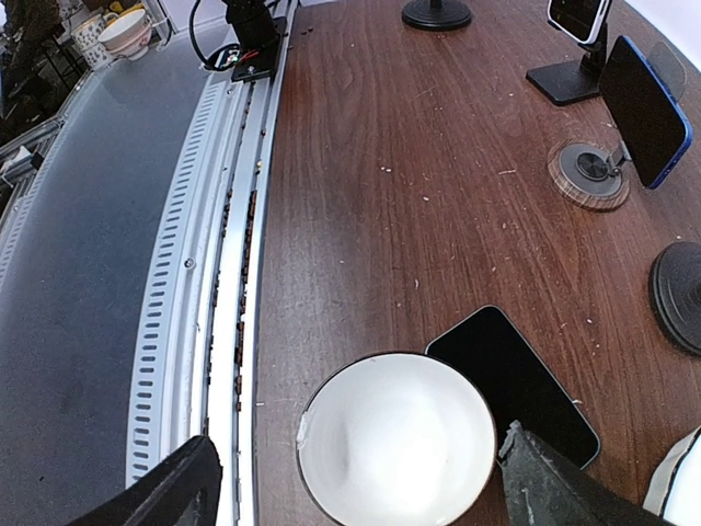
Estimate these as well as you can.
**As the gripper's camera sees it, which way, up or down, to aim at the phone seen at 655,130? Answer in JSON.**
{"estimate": "up"}

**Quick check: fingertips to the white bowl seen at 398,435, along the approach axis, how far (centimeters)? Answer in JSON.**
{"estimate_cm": 8.1}

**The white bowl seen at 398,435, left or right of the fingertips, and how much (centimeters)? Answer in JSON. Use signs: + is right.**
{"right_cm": 2.3}

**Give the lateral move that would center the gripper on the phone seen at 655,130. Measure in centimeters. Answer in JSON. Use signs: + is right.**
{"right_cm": 23.3}

